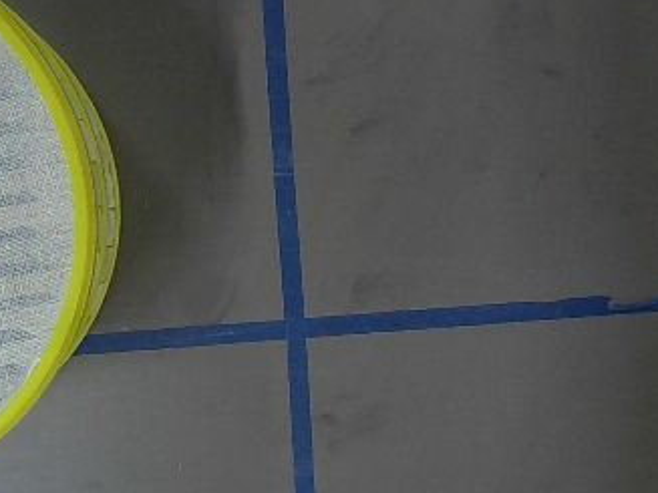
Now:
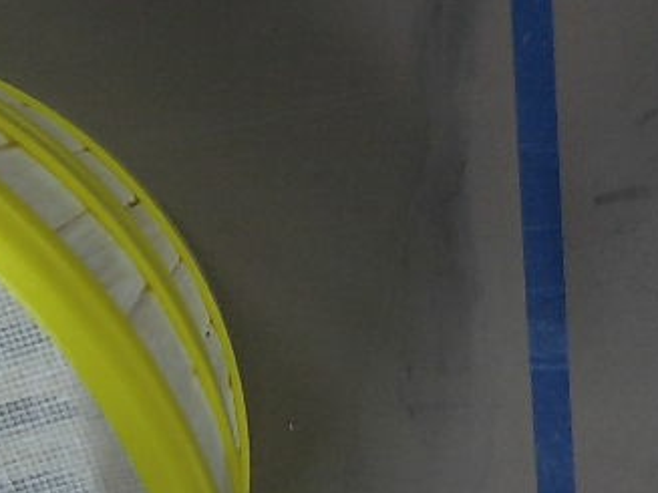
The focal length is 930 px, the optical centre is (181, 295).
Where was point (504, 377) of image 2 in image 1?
[259, 178]
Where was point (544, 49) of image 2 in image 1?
[278, 2]
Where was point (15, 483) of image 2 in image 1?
out of view
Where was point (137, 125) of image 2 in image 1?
[66, 34]
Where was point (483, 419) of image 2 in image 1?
[249, 202]
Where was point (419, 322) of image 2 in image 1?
[214, 147]
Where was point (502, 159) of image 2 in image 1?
[257, 59]
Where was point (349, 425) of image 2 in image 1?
[177, 204]
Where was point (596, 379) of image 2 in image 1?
[308, 180]
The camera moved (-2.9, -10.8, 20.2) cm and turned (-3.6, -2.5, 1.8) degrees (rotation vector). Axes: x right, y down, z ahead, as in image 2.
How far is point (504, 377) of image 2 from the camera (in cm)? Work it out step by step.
Same point in image 1: (259, 178)
Lens distortion: small
Corrected for the turn = (259, 178) rotated by (3.6, 2.5, -1.8) degrees = (296, 114)
Parallax in y = 114 - 377 = -263 px
Pixels from centre = 114 - 295 = -181 px
Depth = (focal length * move down - pixels from centre * move ahead) / parallax = (930 * (-10.8) - (-181) * 20.2) / (-263) = (-10044 - (-3656.2)) / (-263) = -6387.8 / (-263) = 24.3 cm
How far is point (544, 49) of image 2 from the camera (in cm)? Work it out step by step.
Same point in image 1: (278, 2)
Lens distortion: small
Corrected for the turn = (278, 2) rotated by (3.6, 2.5, -1.8) degrees = (311, -69)
Parallax in x = 311 - 544 = -233 px
Pixels from centre = 311 - 181 = 130 px
Depth = (focal length * move right - pixels from centre * move ahead) / parallax = (930 * (-2.9) - 130 * 20.2) / (-233) = (-2697 - 2626) / (-233) = -5323 / (-233) = 22.8 cm
